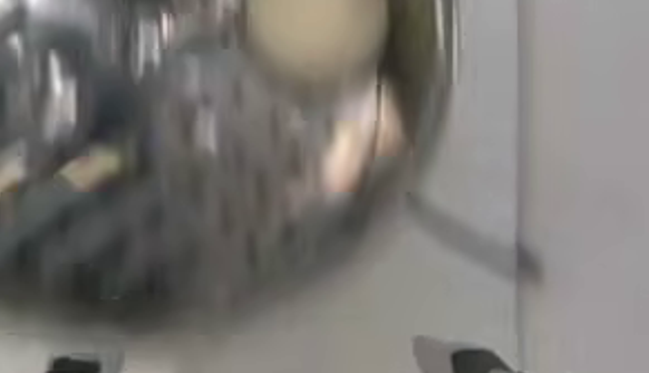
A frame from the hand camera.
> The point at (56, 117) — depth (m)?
The camera is 0.356 m from the point at (56, 117).
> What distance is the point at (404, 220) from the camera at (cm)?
The depth is 56.9 cm.
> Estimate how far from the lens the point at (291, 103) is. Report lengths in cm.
39.4 cm from the camera.
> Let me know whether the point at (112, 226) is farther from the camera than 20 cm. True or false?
true
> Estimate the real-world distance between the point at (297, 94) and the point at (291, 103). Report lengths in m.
Approximately 0.007 m.
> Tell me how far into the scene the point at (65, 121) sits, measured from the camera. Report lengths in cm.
Estimated at 35.7 cm.
